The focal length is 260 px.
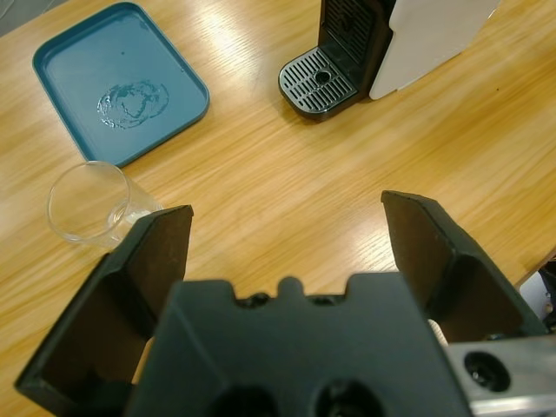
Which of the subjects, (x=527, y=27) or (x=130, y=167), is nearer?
(x=130, y=167)

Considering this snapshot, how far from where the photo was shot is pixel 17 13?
4.423 ft

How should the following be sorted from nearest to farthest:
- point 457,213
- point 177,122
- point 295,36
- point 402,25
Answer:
point 402,25, point 457,213, point 177,122, point 295,36

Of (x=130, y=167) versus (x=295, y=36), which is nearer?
(x=130, y=167)

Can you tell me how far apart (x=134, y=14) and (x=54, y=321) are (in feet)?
1.382

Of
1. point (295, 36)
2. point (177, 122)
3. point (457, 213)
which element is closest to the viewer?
point (457, 213)

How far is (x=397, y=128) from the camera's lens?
33.0cm

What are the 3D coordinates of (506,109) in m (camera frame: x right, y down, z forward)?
(0.298, -0.154, 0.338)

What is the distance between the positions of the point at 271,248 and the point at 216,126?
0.173 metres

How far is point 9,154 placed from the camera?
317 mm

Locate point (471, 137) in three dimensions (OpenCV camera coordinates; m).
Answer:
(0.239, -0.112, 0.328)

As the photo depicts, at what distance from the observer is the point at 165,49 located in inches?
13.92

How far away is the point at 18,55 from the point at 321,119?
1.483 feet

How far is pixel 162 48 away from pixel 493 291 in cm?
44.8

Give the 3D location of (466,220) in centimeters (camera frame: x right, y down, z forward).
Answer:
(21.5, -0.6, 30.1)

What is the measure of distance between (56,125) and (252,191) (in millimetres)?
271

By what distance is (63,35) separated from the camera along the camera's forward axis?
35.0 cm

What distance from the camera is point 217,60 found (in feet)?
1.161

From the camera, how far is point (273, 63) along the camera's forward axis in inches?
13.89

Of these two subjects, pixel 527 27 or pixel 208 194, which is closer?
pixel 208 194

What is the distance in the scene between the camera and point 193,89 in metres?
0.339

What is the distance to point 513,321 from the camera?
0.061 m

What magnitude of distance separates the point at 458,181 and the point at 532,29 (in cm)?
31.1
